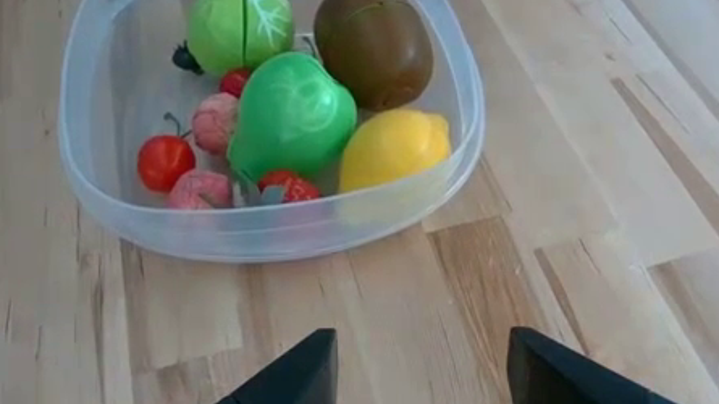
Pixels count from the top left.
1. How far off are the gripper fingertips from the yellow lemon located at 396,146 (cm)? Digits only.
11.7
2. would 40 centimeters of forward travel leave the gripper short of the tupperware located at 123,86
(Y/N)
N.
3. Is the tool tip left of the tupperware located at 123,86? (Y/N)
N.
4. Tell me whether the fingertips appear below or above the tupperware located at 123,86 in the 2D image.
Below.
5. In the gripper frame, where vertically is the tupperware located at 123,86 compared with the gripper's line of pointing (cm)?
up by 4.6
